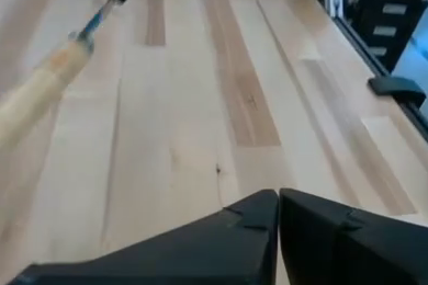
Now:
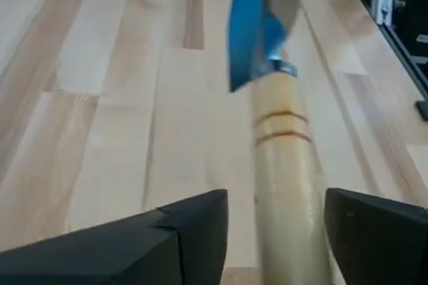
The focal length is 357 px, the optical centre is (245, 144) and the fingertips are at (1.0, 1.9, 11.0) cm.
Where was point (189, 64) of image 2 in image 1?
[152, 58]
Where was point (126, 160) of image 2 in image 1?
[92, 146]
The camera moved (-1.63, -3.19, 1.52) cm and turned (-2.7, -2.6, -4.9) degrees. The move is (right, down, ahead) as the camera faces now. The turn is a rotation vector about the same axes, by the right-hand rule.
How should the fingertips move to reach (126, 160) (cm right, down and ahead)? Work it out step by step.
In image 1: (92, 146)
Lens distortion: small
Corrected for the turn = (92, 146) rotated by (2.7, 2.6, 4.9) degrees = (112, 117)
Parallax in y = 117 - 160 = -43 px
Pixels from centre = 117 - 144 = -27 px
Depth = (focal length * move down - pixels from centre * move ahead) / parallax = (357 * (-3.19) - (-27) * 1.52) / (-43) = (-1138.83 - (-41.04)) / (-43) = -1097.79 / (-43) = 25.5 cm
Right of the camera = (x - centre x) * depth / focal length = (126 - 245) * 25.5 / 357 = -8.5 cm
Down from the camera = (y - centre y) * depth / focal length = (160 - 144) * 25.5 / 357 = 1.1 cm
From the fingertips = (right, down, depth) - fingertips = (-8.5, 1.1, 25.5) - (1.0, 1.9, 11.0) = (-9.5, -0.8, 14.5) cm
Between the fingers? no
